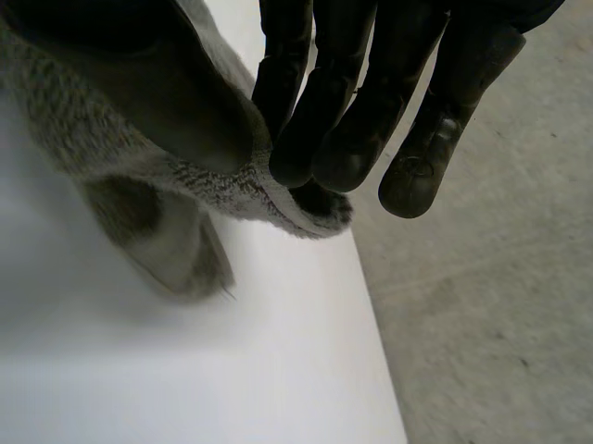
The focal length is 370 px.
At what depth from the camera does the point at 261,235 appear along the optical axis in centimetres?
32.4

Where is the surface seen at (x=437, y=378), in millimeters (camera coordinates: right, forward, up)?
(193, 485, -214)

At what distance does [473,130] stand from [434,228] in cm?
16.8

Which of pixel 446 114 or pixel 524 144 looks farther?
pixel 524 144

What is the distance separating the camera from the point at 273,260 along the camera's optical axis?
12.99 inches

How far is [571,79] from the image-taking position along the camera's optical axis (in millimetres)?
517

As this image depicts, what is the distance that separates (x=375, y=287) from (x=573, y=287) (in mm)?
249

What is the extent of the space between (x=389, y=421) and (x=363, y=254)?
241mm

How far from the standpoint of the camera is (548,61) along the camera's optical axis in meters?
0.540

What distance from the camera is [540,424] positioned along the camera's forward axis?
0.418 meters

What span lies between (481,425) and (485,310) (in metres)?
0.140

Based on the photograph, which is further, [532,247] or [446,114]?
[532,247]

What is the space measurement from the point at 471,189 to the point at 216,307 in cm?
44.9

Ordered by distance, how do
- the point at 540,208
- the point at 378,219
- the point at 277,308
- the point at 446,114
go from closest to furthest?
1. the point at 446,114
2. the point at 277,308
3. the point at 540,208
4. the point at 378,219

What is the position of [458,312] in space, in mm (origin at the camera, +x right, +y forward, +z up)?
(226, 498, -128)

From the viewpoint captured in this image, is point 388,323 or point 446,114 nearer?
point 446,114

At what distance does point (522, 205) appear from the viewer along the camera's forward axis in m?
0.498

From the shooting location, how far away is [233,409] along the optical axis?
0.217 m

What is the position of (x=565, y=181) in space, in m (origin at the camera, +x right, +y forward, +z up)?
(0.362, 0.481, 0.050)

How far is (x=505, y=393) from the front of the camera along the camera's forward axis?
0.443 m

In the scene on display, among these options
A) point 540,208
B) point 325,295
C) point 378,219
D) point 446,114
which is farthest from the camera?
point 378,219

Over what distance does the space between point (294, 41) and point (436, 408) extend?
49.8 centimetres

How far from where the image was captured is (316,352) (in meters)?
0.338
